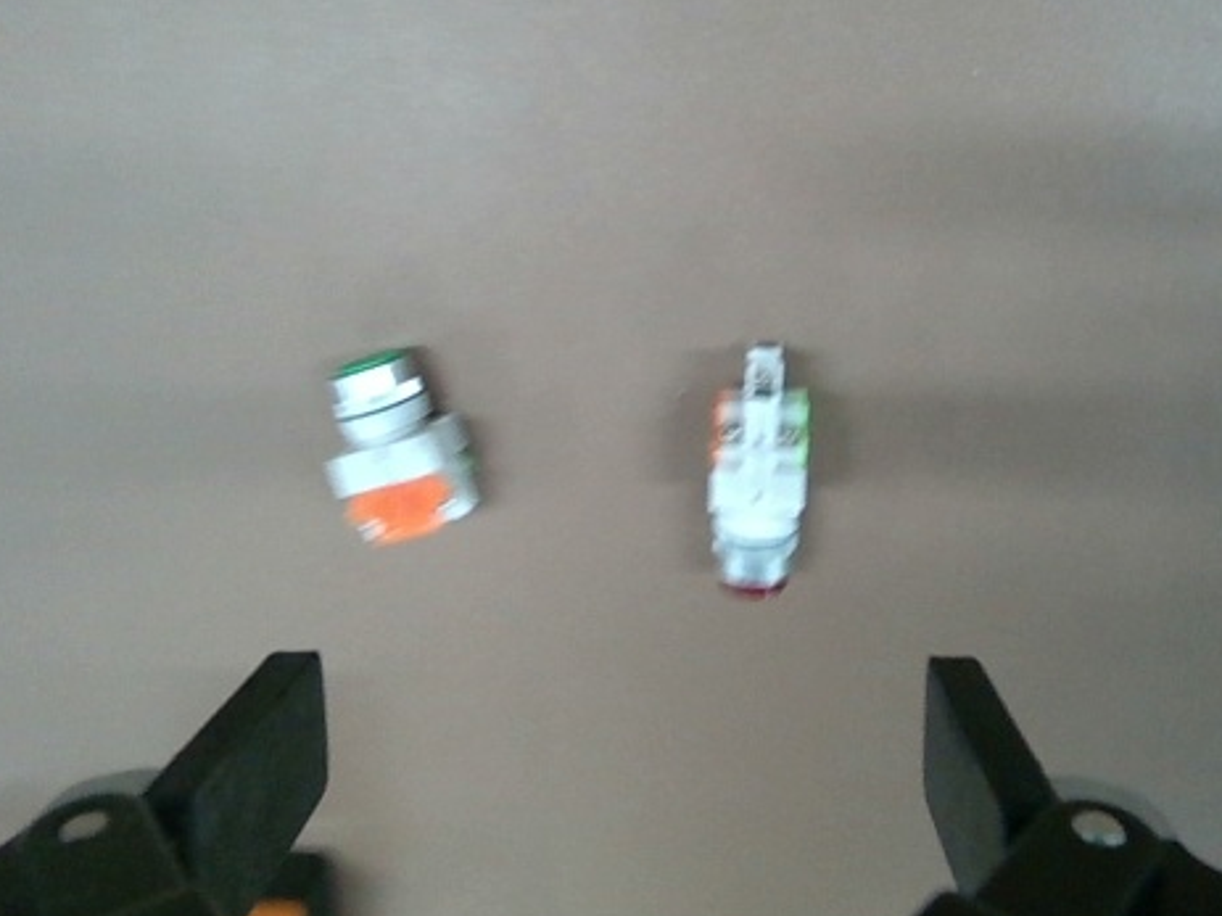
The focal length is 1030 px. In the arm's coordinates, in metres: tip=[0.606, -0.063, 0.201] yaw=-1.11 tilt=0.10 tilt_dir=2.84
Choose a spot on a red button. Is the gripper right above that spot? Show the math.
Red button: pixel (761, 479)
Going straight down, the gripper lands at: (701, 409)
Offset right in the image ~ 0.021 m
Offset up in the image ~ -0.014 m
Image right, in the arm's axes = (cos(yaw), sin(yaw)) = (cos(-1.11), sin(-1.11)) = (0.445, -0.896)
Image up, in the arm's axes = (-sin(yaw), cos(yaw)) = (0.896, 0.445)
Move = offset right * image right + offset up * image up = 0.021 * (0.445, -0.896) + (-0.014) * (0.896, 0.445) = (-0.003, -0.025) m
New position = tip + move = (0.606, -0.063) + (-0.003, -0.025) = (0.603, -0.088) m
Length of the move = sqrt((-0.003)**2 + (-0.025)**2) = 0.025 m
Lined up (within 0.02 m)? 0.025 >= 0.02, so no
